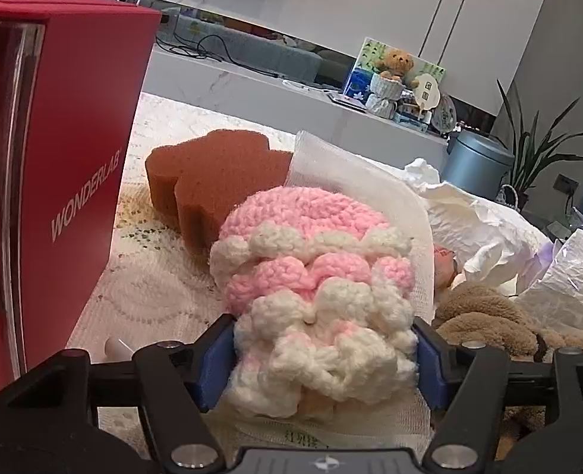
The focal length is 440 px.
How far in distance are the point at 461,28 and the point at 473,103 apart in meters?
0.345

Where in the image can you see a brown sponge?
[211,175]

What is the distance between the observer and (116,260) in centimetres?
22.2

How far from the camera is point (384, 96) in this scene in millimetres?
1674

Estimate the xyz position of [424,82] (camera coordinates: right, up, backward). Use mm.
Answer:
(540, 634, -1709)

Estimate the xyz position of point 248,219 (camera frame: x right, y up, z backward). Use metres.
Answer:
(-0.016, 0.006, -0.160)

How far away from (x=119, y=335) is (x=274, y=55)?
5.666ft

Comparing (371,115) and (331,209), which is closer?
(331,209)

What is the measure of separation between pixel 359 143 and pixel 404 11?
24.20 inches

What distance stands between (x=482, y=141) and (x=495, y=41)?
594mm

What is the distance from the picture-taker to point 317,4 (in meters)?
1.618

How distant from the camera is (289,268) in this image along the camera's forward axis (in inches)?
5.36

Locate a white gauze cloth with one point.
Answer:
[372,187]

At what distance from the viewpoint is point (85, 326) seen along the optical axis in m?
0.176

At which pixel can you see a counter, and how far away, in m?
(158, 276), 0.222 m

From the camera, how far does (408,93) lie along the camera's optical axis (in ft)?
5.595

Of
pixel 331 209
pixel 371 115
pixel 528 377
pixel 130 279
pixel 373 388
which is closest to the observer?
pixel 528 377

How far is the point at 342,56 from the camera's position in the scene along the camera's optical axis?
1.729m

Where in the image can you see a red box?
[87, 181]

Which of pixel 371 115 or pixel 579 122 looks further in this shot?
pixel 579 122

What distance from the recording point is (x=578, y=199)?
2077 millimetres
